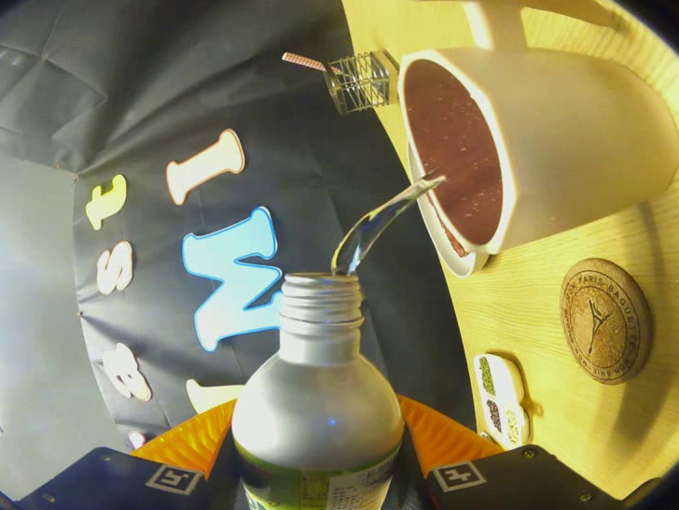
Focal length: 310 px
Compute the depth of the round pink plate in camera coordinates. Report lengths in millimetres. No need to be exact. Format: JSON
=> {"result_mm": null}
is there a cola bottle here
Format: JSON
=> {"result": false}
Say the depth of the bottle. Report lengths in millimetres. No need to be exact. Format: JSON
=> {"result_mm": 78}
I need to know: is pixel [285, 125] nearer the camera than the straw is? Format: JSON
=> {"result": false}
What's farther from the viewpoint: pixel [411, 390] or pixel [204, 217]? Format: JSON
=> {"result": "pixel [204, 217]"}
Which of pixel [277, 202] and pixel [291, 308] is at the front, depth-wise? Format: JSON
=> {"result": "pixel [291, 308]"}
